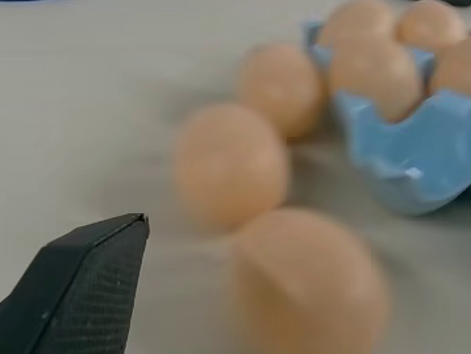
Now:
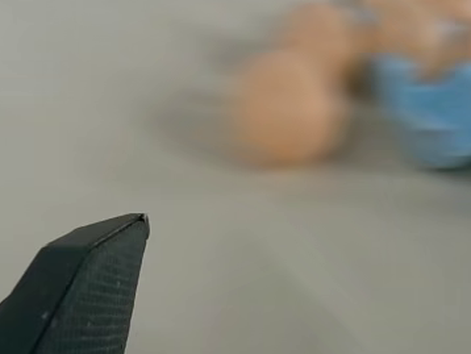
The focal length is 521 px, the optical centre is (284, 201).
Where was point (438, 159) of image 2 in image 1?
[412, 208]
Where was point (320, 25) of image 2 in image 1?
[271, 71]
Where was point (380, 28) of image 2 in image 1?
[338, 67]
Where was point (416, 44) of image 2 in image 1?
[379, 80]
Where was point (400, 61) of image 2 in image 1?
[362, 101]
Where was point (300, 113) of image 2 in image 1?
[236, 176]
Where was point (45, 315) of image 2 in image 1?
on the gripper
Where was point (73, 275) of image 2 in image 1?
on the gripper
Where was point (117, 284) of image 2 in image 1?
on the gripper
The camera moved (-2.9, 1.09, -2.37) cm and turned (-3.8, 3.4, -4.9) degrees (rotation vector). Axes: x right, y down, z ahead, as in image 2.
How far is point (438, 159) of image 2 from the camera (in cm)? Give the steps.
Match in image 1: (412, 208)
Lens distortion: small
Corrected for the turn = (412, 208) rotated by (3.8, -3.4, 4.9) degrees = (380, 183)
Shift in x = 380 - 438 = -58 px
Pixels from centre = 380 - 284 = 96 px
Depth = (focal length * move right - pixels from centre * move ahead) / shift = (521 * (-2.9) - 96 * (-2.37)) / (-58) = (-1510.9 - (-227.52)) / (-58) = -1283.38 / (-58) = 22.1 cm
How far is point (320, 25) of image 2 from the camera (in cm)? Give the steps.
Match in image 1: (271, 71)
Lens distortion: small
Corrected for the turn = (271, 71) rotated by (3.8, -3.4, 4.9) degrees = (252, 31)
Shift in x = 252 - 320 = -68 px
Pixels from centre = 252 - 284 = -32 px
Depth = (focal length * move right - pixels from centre * move ahead) / shift = (521 * (-2.9) - (-32) * (-2.37)) / (-68) = (-1510.9 - 75.84) / (-68) = -1586.74 / (-68) = 23.3 cm
